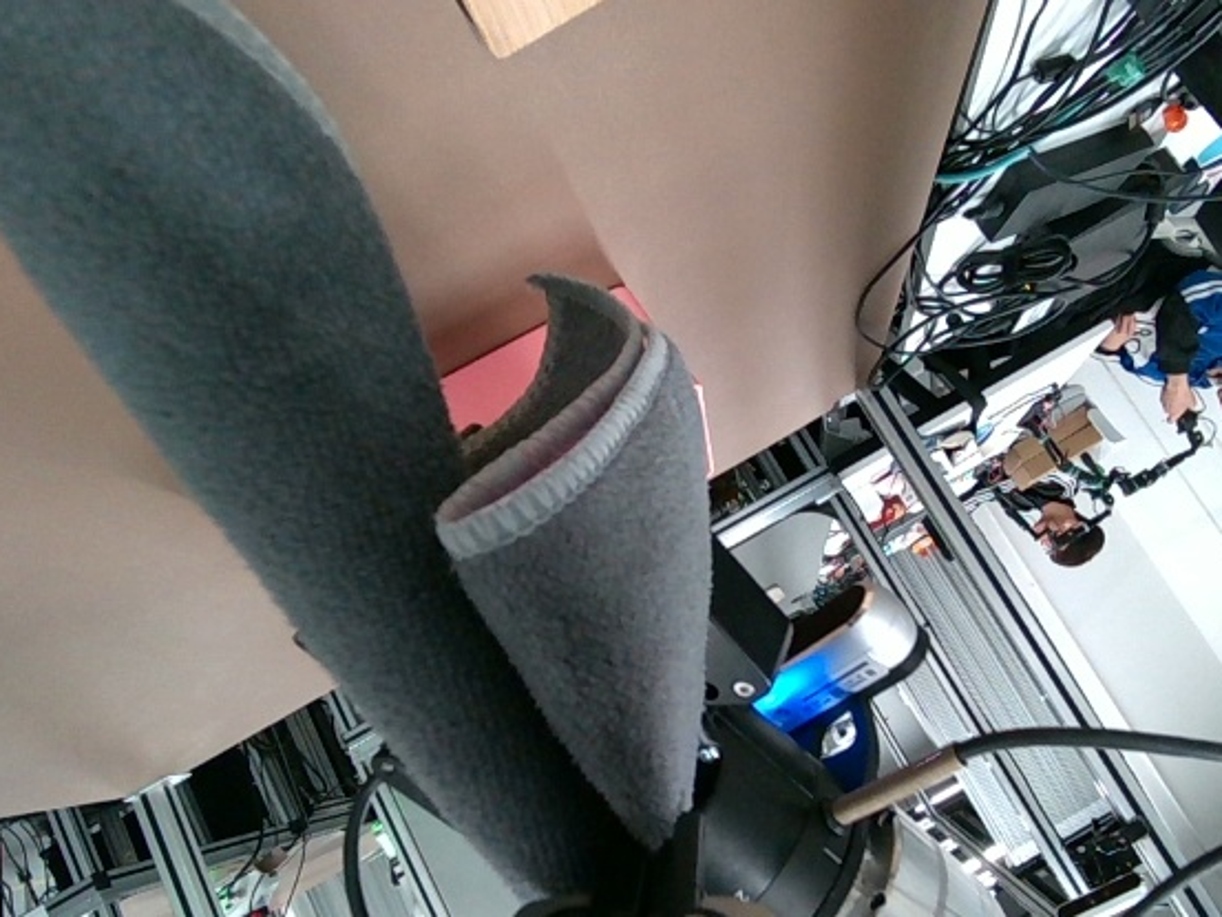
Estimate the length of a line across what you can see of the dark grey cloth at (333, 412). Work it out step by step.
Real span: about 3.8 cm
Edge pixels: (201, 503), (423, 350)
Span in the image = sqrt((423 - 201)^2 + (503 - 350)^2) = 270 px
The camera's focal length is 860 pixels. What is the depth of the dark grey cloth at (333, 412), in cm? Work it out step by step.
Distance = focal length * real span / span in the image = 860 * 3.8 / 270 = 12.1 cm
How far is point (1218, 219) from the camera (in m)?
0.94
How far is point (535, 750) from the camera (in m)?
0.14
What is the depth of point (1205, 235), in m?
0.98
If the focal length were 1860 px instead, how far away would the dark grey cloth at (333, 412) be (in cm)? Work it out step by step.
Distance = focal length * real span / span in the image = 1860 * 3.8 / 270 = 26.2 cm
